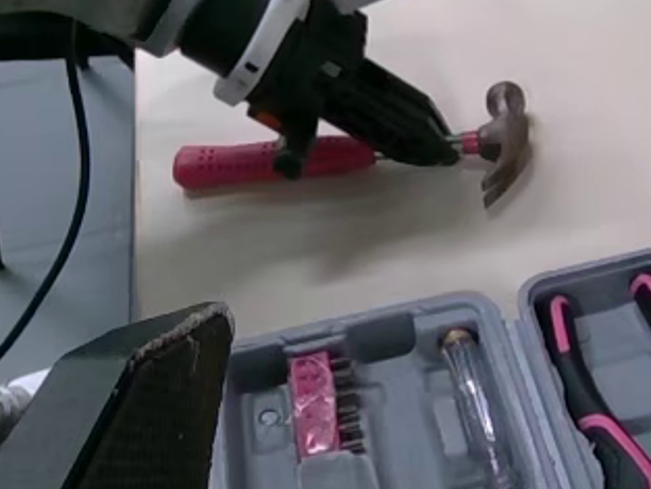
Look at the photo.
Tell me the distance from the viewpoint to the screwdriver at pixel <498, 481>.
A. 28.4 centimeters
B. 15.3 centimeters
A
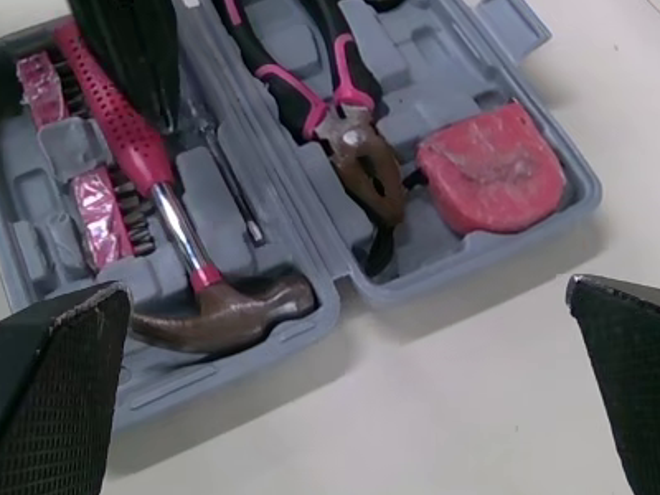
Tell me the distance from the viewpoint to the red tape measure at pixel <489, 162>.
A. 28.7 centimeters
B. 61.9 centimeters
A
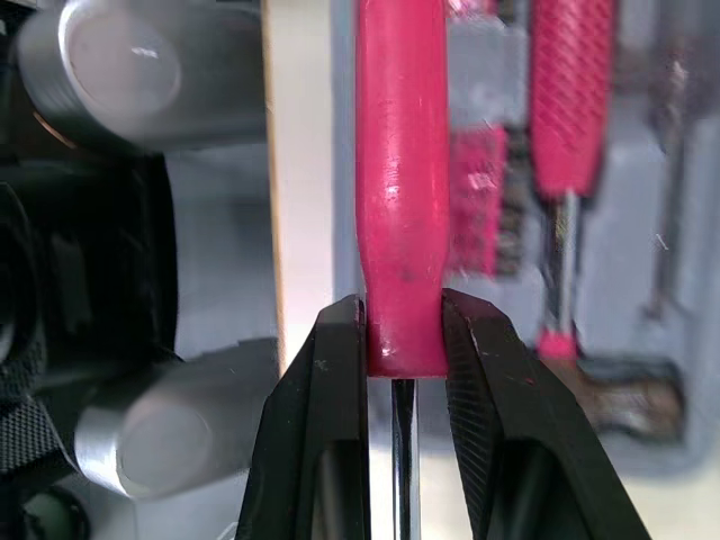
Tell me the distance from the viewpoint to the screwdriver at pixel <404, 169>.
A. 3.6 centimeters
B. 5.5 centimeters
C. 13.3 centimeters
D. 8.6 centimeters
D
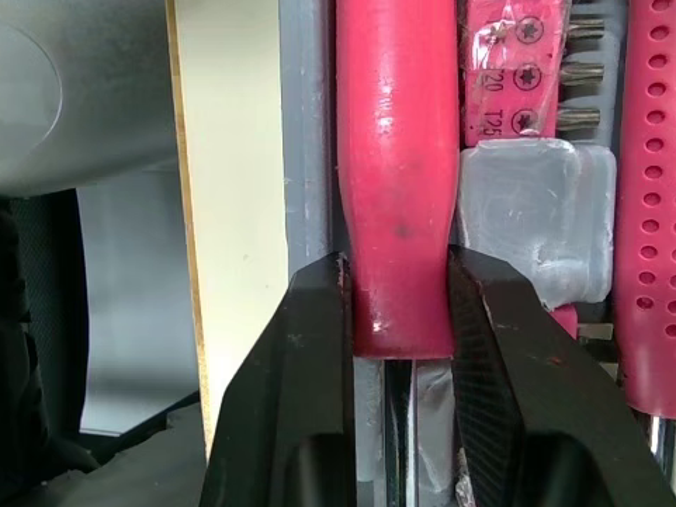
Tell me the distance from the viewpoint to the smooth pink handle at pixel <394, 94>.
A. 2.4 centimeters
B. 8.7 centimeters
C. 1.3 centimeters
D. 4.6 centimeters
B
